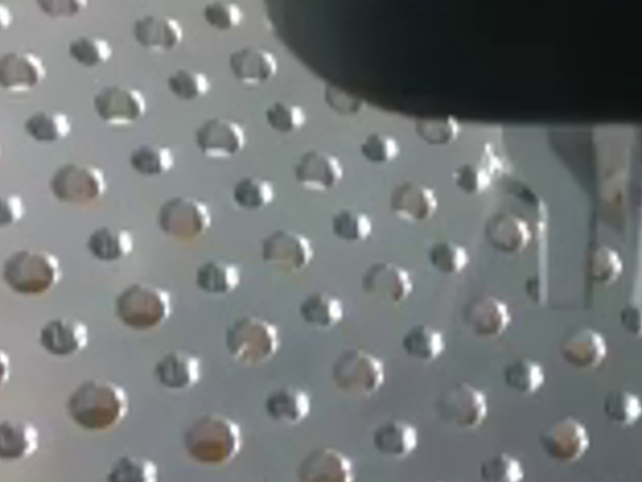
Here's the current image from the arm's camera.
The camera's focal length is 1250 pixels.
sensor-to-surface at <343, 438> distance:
225mm
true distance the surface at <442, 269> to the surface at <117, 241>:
62mm
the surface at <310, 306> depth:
239mm
